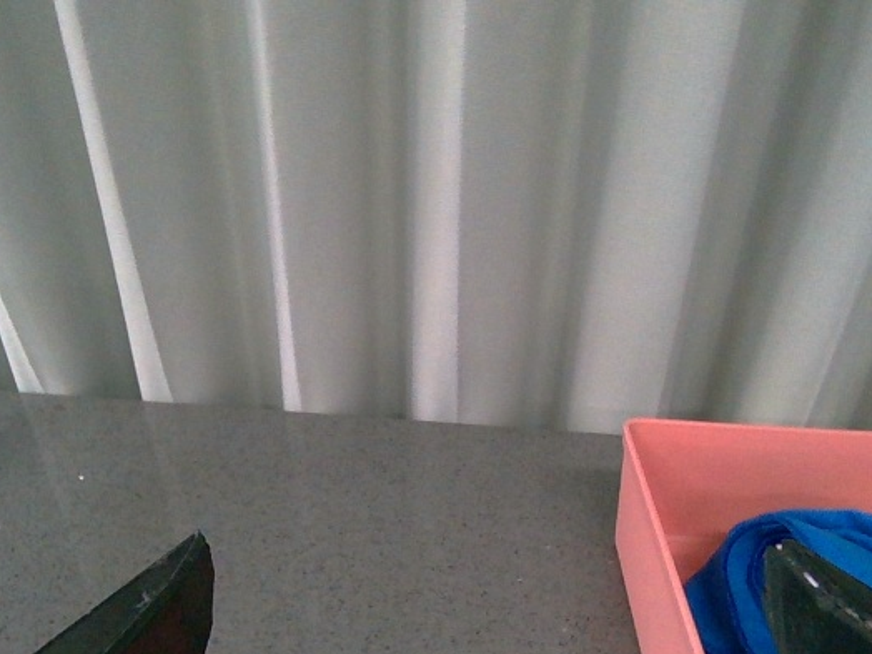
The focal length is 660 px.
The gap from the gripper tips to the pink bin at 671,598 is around two hundred eighty-eight millimetres.
